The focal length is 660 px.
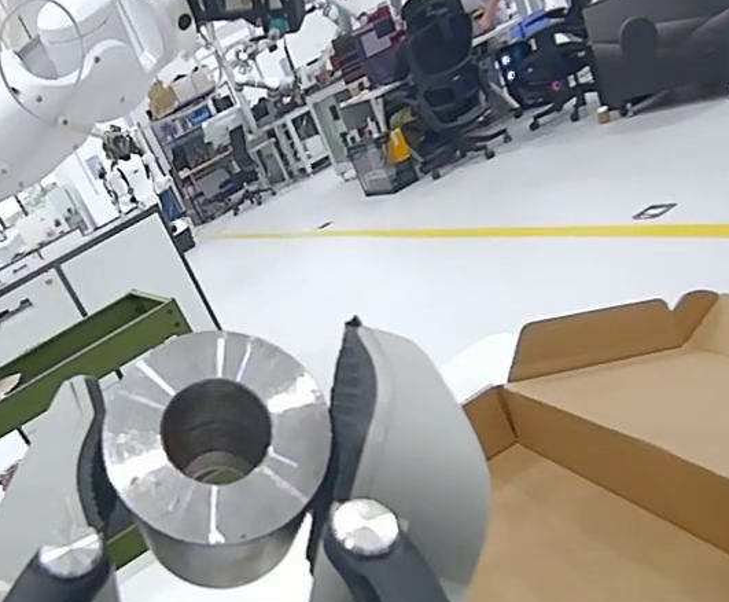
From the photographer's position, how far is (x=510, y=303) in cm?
247.1

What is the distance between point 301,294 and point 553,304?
5.720ft

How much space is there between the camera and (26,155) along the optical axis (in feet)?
1.83

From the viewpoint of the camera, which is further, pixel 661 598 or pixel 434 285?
pixel 434 285

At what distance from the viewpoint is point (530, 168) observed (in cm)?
400.7

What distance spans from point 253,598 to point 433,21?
4.81 m

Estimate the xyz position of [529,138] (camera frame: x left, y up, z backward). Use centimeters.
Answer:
(-102.0, 103.3, -468.6)

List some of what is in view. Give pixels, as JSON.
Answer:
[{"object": "short steel sleeve", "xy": [217, 472]}]

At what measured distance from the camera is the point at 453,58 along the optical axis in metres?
4.91

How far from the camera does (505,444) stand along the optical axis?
0.64m

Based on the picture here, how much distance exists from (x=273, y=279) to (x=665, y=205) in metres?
2.33

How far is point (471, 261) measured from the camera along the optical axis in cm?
301.9

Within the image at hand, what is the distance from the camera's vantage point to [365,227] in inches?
173.26

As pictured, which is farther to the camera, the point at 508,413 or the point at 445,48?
the point at 445,48

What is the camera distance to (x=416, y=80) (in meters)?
4.90

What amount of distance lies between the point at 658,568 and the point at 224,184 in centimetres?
665.1

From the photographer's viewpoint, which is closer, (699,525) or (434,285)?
(699,525)

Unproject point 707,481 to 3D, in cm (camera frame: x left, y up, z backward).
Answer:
(-21.2, -11.4, -44.0)
